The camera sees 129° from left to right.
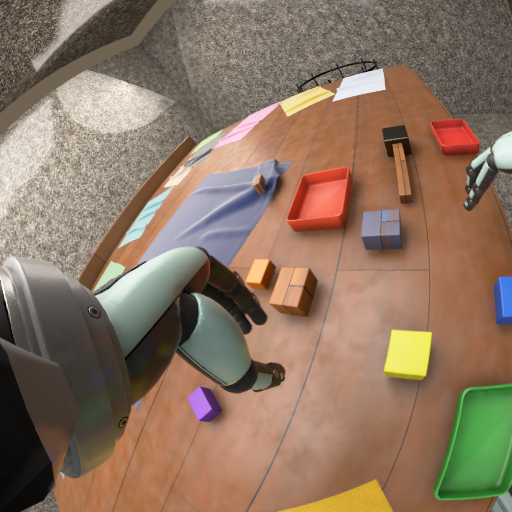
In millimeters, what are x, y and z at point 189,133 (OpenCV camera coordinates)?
(-780, -1437, 2325)

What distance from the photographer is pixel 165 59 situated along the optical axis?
1.783 meters

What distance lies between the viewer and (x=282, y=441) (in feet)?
0.710

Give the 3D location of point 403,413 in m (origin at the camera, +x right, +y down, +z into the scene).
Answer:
(0.158, 0.169, 0.166)

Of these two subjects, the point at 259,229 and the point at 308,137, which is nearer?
the point at 259,229

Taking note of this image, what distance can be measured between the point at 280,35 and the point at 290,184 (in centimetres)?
196.5

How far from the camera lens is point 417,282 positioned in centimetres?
24.3

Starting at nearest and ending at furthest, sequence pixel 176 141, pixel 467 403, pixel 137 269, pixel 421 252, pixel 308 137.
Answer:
pixel 137 269
pixel 467 403
pixel 421 252
pixel 308 137
pixel 176 141

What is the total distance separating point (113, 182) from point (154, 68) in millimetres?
1558

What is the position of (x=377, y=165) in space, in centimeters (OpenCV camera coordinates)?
(25.7, -19.1, 40.7)

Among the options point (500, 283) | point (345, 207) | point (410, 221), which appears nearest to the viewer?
point (500, 283)

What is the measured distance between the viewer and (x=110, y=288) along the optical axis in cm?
6.9

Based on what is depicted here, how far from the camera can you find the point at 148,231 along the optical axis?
1.000 meters

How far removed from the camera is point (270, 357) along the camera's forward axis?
11.99 inches

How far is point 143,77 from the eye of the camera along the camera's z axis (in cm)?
176.8

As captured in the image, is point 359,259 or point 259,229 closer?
point 359,259

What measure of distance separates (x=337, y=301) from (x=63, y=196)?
2066 mm

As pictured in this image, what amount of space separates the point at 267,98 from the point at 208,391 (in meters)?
2.527

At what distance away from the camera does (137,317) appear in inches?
2.38

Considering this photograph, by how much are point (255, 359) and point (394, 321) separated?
0.664 feet

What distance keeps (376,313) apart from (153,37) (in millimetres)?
3118

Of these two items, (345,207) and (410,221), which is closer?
(410,221)

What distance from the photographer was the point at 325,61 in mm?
1441
